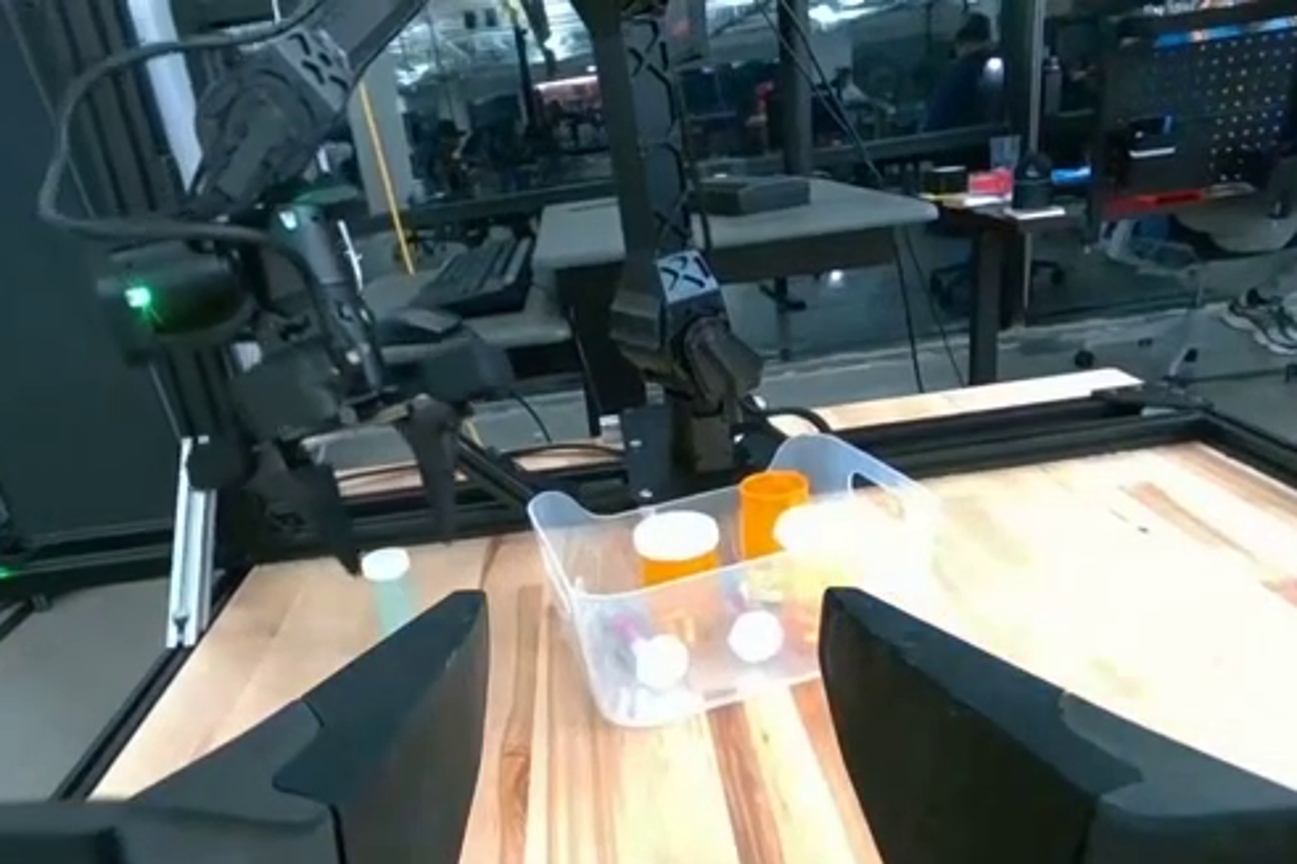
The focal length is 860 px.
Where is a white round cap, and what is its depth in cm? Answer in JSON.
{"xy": [677, 537], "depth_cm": 45.2}
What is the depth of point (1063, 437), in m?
0.642
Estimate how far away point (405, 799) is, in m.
0.072
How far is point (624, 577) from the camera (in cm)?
55.4
